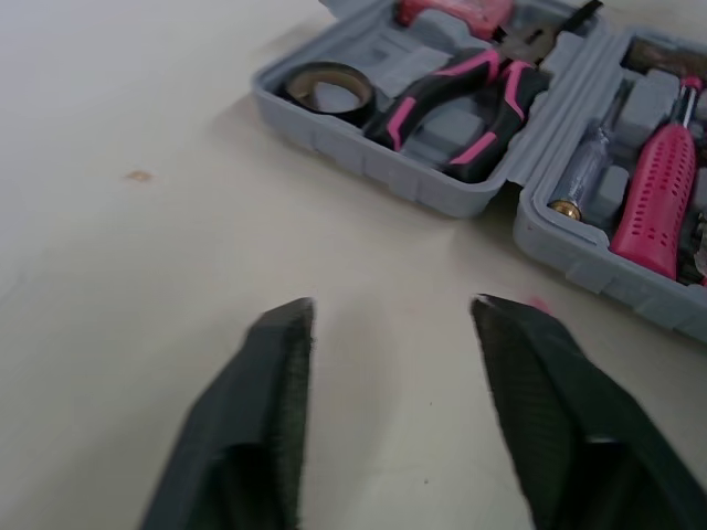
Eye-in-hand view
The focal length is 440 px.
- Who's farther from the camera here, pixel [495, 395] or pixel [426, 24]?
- Pixel [426, 24].
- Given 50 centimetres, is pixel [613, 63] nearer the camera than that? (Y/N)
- Y.
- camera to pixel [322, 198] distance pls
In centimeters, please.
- 17.1 centimetres.
